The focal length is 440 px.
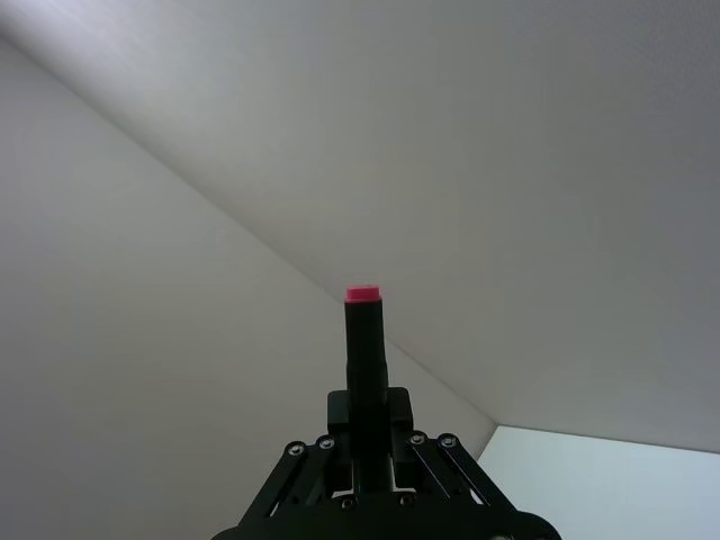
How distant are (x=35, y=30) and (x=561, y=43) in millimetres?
828

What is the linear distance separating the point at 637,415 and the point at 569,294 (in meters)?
0.214

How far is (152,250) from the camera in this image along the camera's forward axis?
0.848 m

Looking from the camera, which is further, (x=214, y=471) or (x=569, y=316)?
(x=214, y=471)

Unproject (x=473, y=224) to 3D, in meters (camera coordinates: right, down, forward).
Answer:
(0.098, -0.039, 0.373)

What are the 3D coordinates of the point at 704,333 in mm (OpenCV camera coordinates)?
(242, 44, 304)

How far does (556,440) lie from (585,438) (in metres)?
0.065

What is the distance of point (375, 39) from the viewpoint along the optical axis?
0.885 ft

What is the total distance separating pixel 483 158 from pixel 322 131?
16.8 centimetres

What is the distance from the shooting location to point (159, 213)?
865 mm

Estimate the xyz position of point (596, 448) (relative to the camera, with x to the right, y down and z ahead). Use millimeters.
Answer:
(315, 233, 575)

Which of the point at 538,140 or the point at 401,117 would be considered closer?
the point at 538,140

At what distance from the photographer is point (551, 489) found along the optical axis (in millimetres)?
613

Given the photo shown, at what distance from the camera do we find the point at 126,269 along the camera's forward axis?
2.715 ft

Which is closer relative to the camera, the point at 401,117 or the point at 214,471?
the point at 401,117

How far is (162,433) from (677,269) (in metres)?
0.803

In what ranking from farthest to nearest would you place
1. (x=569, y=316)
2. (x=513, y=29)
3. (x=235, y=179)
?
(x=235, y=179)
(x=569, y=316)
(x=513, y=29)

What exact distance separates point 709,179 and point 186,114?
1.896 feet

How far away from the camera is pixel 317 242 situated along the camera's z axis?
0.694 m

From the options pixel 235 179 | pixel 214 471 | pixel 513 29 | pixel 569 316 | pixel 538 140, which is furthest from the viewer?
pixel 214 471

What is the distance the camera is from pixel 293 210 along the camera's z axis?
0.643 m

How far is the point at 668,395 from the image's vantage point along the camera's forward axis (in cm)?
39.8

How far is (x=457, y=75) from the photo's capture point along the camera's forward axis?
0.827 ft
